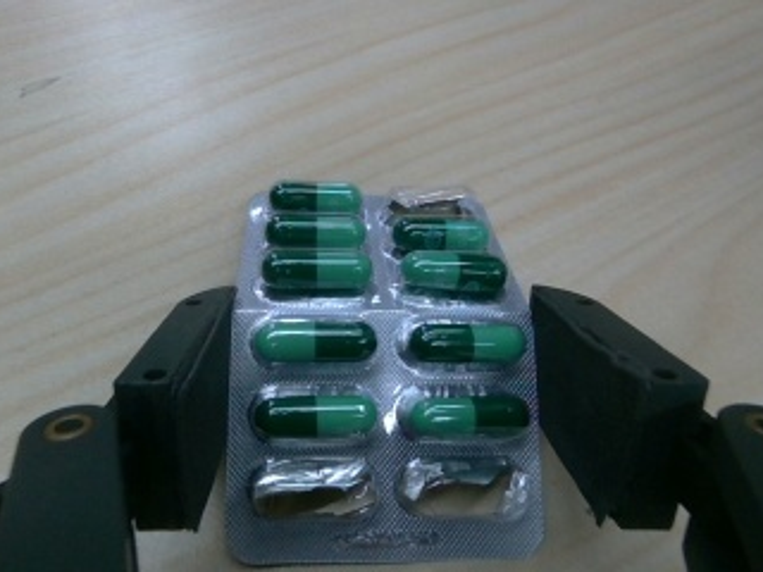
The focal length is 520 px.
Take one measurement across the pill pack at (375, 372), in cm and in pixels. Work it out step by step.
Physical size ~ 5.2 cm
Edges: (232, 372), (535, 372)
Size in the image = 535 - 232 = 303 px
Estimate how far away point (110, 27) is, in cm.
16.1
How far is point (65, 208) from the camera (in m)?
0.129
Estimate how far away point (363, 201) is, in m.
0.112
